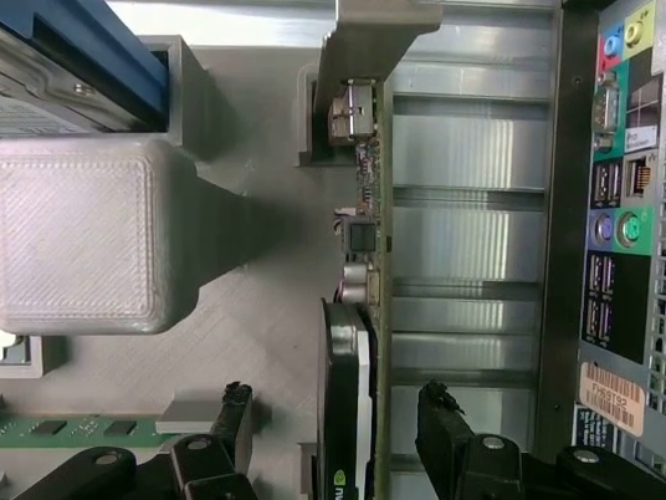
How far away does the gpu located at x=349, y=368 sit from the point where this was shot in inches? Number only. 5.3
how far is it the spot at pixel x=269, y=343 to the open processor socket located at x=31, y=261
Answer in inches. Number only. No open processor socket in this image
